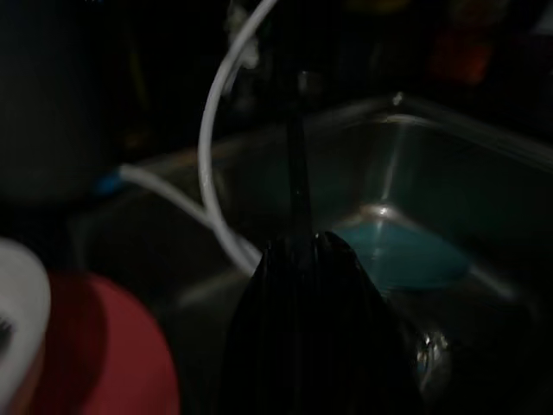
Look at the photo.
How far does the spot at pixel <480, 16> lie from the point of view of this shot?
20.0 inches

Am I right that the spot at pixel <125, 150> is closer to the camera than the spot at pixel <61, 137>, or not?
No

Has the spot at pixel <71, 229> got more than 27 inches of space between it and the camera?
No

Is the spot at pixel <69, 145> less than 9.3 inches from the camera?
No

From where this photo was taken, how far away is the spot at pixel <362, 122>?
20.2 inches

